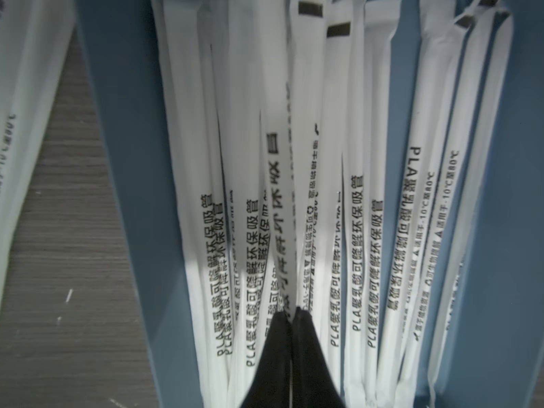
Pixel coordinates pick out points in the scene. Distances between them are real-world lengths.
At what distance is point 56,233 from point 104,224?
0.082 feet

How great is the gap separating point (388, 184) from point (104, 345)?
19.0 centimetres

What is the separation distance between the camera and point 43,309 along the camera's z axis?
0.14m

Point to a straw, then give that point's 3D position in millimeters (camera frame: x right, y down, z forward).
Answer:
(281, 166), at (4, -12, 75)

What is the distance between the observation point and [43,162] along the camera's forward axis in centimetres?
12.0

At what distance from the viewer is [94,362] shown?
15.2cm

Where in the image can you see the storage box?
(124,176)

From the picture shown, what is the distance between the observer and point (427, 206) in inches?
4.63

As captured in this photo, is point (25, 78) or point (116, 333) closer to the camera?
point (25, 78)

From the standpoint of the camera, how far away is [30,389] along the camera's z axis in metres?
0.15

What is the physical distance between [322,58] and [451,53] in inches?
2.46

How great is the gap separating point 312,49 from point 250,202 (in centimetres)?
6.8

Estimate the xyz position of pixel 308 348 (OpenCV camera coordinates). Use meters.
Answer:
(0.012, 0.042, 0.072)

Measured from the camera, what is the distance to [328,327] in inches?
5.20

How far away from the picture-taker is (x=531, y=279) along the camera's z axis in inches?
3.93

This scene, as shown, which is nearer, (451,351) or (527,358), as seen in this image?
(527,358)

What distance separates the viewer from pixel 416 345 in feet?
0.46

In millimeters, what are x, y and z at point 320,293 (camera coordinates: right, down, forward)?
(27, 46, 125)
